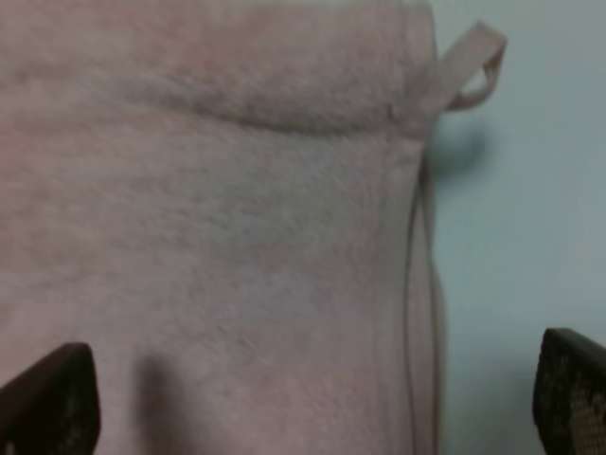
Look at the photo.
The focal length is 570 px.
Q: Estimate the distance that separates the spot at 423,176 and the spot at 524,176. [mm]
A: 32 millimetres or so.
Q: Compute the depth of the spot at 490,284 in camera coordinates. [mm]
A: Looks like 180 millimetres.
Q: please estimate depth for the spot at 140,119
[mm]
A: 160 millimetres from the camera.
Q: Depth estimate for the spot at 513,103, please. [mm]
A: I'd estimate 174 millimetres.
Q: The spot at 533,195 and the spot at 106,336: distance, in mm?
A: About 133 millimetres, straight-line.
